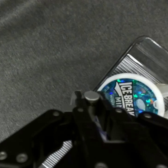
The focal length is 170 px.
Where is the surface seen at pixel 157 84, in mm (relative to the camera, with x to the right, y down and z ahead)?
(96, 1, 242)

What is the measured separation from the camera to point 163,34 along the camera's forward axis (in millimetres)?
240

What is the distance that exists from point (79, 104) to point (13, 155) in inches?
2.90

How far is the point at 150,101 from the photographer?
0.209 m

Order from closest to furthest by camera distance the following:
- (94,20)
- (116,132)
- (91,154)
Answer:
(91,154), (116,132), (94,20)

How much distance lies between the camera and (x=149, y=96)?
0.685ft

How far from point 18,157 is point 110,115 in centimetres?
7.1

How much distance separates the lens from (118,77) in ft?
0.699

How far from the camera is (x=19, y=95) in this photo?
242 millimetres

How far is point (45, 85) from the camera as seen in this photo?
24.2cm

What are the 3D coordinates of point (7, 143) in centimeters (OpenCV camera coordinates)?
(-4.0, 3.1, 8.5)

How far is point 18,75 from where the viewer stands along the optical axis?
0.236 metres

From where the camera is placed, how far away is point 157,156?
0.080 meters

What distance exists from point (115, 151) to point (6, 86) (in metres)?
0.199

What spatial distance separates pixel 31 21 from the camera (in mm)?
226

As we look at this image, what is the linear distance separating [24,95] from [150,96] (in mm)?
165

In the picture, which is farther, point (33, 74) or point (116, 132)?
point (33, 74)

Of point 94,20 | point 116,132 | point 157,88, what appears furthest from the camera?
point 94,20

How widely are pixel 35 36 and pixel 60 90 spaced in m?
0.083

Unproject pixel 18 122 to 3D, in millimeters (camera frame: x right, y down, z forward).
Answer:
(-99, 58, 247)

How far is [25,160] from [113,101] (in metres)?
0.150

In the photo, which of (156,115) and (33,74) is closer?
(156,115)

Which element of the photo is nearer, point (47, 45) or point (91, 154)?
point (91, 154)
